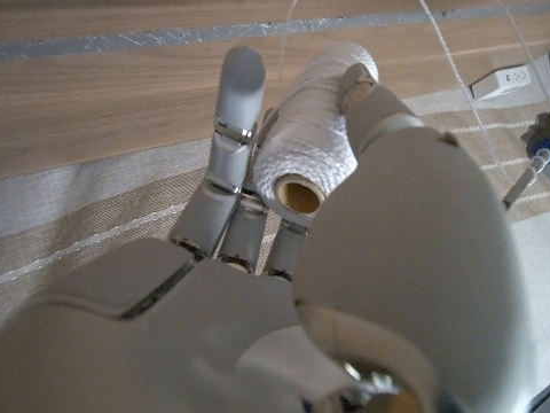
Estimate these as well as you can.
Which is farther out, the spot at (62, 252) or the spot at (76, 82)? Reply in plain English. I'd go with the spot at (62, 252).
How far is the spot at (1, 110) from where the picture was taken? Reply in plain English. Close to 29.2 cm.
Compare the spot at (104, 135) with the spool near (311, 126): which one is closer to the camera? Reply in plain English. Closer: the spool near (311, 126)
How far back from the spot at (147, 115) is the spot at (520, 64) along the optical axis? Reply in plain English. Around 25.5 cm, I think.
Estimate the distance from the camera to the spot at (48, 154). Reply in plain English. Estimated at 39.2 cm.
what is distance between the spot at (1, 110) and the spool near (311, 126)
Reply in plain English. Just about 35.2 cm.
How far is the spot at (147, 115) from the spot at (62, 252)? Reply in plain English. Close to 24.1 cm.
